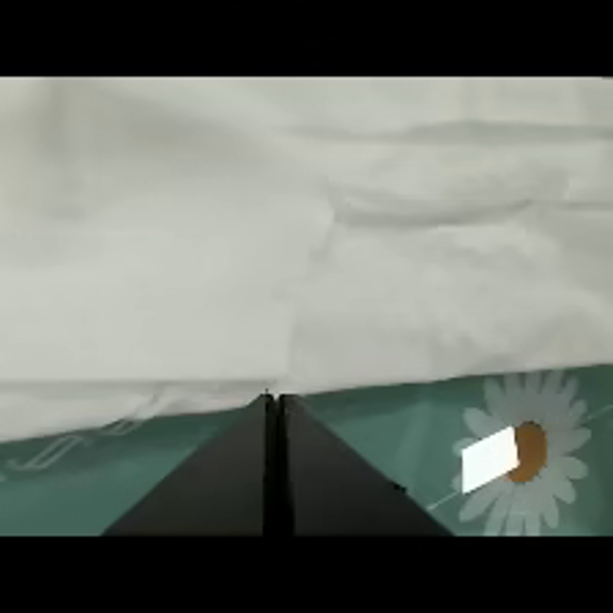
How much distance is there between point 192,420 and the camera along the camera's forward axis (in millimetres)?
297

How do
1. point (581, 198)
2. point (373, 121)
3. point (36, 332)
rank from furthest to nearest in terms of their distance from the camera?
point (581, 198) > point (373, 121) > point (36, 332)

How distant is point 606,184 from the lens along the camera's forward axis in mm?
429

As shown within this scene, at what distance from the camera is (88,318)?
273 millimetres

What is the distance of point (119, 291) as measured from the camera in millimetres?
279

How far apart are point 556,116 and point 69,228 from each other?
0.990 feet

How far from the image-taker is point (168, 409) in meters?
0.292

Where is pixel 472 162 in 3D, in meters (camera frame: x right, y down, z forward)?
(0.106, -0.088, 0.372)

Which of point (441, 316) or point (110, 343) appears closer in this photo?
point (110, 343)

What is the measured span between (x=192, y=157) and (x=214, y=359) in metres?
0.092

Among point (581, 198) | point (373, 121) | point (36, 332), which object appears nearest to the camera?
point (36, 332)

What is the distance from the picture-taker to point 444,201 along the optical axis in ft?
1.193

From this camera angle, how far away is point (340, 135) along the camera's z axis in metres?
0.329

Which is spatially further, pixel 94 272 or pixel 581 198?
pixel 581 198

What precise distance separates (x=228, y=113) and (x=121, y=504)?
0.180 meters

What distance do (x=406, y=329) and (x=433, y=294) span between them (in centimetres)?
2.7

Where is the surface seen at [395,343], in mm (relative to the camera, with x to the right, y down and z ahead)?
(59, 14, 352)

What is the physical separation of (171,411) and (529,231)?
0.243m

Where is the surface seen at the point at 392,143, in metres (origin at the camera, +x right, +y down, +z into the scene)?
(0.056, -0.091, 0.345)

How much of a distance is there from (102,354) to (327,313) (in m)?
0.113

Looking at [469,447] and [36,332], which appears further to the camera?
[469,447]

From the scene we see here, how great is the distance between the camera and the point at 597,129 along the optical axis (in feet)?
1.388

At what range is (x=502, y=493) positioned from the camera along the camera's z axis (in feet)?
1.300
